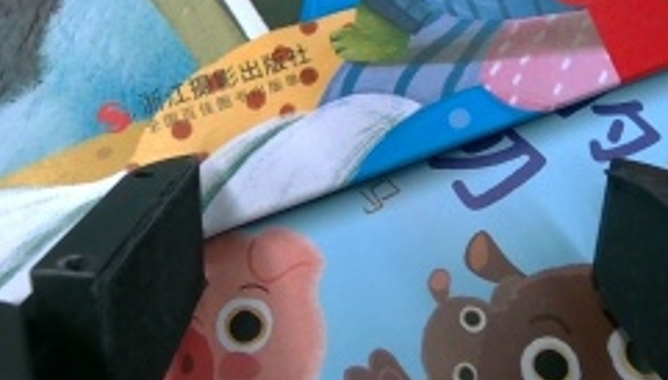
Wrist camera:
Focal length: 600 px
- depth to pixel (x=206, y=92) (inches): 3.8
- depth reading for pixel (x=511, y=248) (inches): 4.2
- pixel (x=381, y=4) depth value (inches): 4.0
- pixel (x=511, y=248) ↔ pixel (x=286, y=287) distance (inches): 1.6
